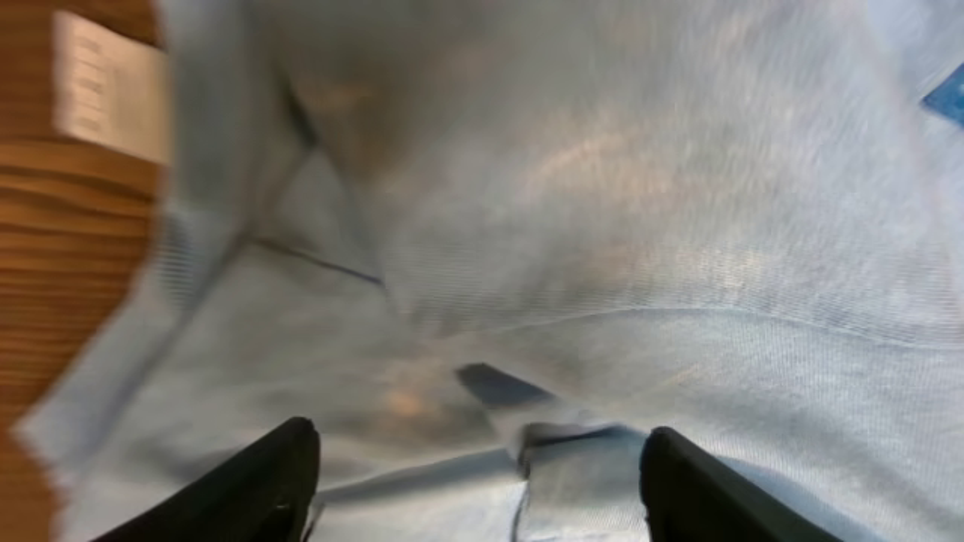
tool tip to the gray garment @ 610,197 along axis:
4 cm.
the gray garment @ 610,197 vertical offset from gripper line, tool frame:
Up by 4 cm.
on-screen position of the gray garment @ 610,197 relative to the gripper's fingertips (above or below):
Above.
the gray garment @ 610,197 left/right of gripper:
Right.
